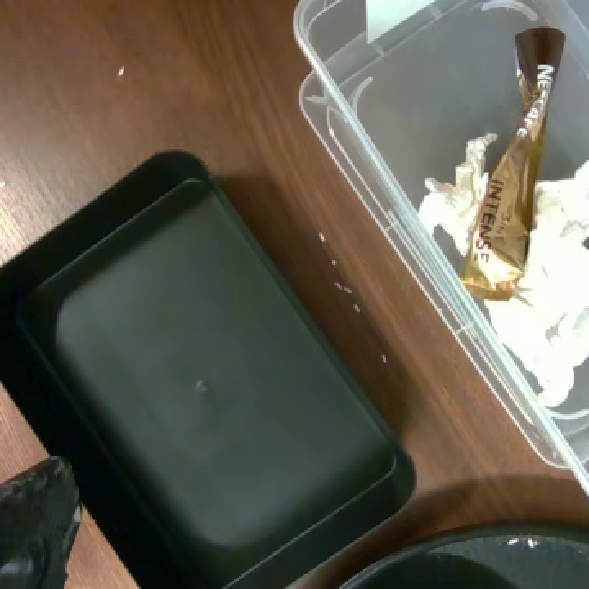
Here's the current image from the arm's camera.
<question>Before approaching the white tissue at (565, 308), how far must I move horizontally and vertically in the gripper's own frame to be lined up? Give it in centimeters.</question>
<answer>To line the gripper up with the white tissue at (565, 308) in its own frame, it should move 14.5 centimeters right and 8.5 centimeters down.</answer>
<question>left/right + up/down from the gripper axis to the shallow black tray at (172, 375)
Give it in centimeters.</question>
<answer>It's 11.7 centimeters left and 14.1 centimeters down in the gripper's frame.</answer>
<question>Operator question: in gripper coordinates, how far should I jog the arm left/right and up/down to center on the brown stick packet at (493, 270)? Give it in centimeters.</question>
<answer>In the tool frame, pointing the fingers straight at the brown stick packet at (493, 270) calls for a shift of 9.6 centimeters right and 6.1 centimeters down.</answer>
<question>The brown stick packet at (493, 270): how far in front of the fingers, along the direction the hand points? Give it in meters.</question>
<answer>About 0.237 meters along the axis.</answer>
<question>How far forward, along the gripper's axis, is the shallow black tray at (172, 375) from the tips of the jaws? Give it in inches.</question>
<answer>Around 9.3 inches forward.</answer>
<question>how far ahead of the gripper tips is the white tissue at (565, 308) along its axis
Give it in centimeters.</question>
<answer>23.1 centimeters in the pointing direction.</answer>
